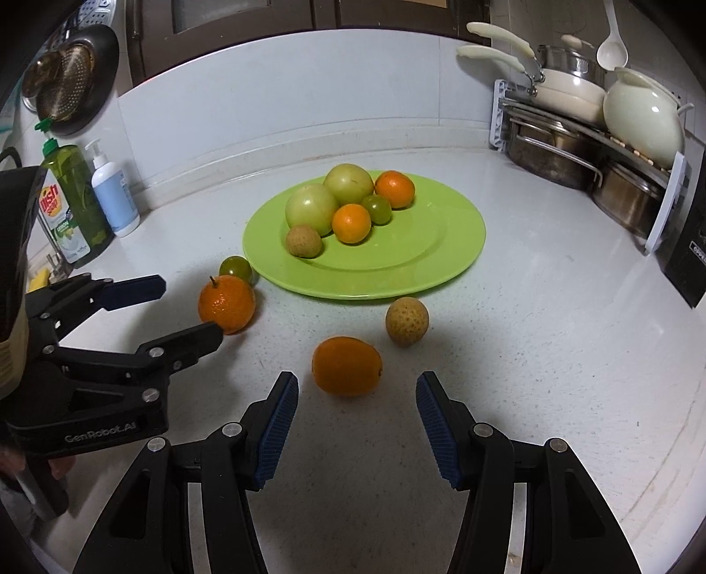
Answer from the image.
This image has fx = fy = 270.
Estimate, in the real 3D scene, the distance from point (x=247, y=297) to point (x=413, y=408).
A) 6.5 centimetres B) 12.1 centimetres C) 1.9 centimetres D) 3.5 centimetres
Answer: B
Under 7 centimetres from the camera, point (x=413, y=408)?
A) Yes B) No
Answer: B
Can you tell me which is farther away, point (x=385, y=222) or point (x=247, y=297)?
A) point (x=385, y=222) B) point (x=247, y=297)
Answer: A
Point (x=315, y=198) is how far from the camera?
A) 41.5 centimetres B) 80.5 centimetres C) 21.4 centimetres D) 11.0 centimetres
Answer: C
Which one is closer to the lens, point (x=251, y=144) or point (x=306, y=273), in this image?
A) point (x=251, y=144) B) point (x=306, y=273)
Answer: B
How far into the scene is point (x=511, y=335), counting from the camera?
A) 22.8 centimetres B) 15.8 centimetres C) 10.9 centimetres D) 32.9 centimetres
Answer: B
